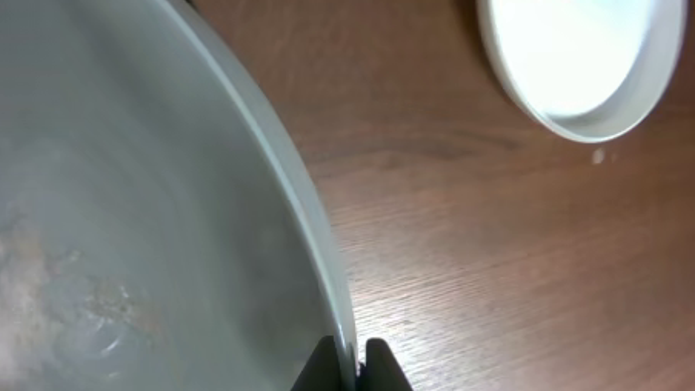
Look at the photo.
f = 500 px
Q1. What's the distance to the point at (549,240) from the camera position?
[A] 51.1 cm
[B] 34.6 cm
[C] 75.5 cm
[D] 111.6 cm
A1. B

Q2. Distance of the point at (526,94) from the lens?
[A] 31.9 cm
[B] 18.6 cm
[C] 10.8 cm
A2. A

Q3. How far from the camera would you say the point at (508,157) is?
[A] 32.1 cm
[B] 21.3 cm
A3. A

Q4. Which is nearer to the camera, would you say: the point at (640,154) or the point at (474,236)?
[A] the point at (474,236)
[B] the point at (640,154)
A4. A

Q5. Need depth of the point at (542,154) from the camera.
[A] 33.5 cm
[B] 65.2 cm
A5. A

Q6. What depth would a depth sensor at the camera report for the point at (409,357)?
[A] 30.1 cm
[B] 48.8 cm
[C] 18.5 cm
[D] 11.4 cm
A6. A

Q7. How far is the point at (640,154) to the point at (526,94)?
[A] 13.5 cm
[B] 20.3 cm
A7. A

